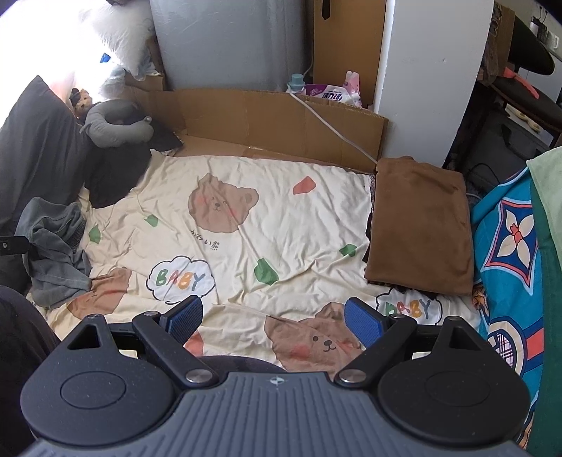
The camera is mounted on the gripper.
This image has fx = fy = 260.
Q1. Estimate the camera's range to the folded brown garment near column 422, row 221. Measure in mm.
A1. 535

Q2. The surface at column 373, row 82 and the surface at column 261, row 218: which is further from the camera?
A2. surface at column 373, row 82

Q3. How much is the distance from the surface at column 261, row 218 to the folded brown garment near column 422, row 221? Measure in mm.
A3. 405

